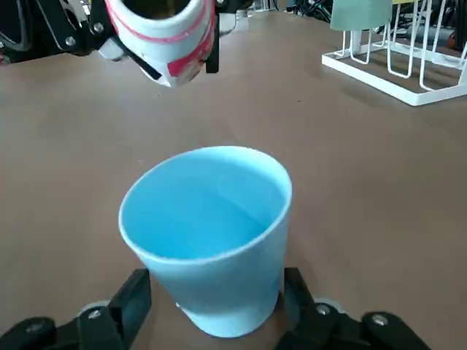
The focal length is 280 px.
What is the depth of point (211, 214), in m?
0.168
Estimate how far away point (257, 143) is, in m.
0.318
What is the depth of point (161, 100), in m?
0.475
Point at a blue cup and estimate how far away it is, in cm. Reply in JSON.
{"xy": [203, 218], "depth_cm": 16.8}
